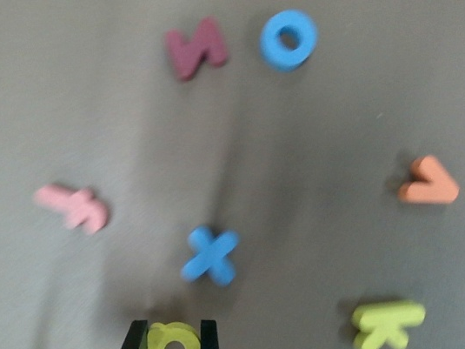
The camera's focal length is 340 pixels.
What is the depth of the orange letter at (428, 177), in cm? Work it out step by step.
True size ~ 2.3 cm
Edges: (428, 155), (428, 204)
Size in pixels = 204 - 155 = 49 px
Depth = focal length * true size / size in pixels = 340 * 2.3 / 49 = 16.0 cm
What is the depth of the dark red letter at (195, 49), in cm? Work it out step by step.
True size ~ 2.6 cm
Edges: (170, 59), (224, 39)
Size in pixels = sqrt((224 - 170)**2 + (59 - 39)**2) = 58 px
Depth = focal length * true size / size in pixels = 340 * 2.6 / 58 = 15.2 cm
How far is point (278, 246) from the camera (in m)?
0.168
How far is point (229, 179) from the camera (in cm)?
16.5
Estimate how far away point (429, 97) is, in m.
0.166
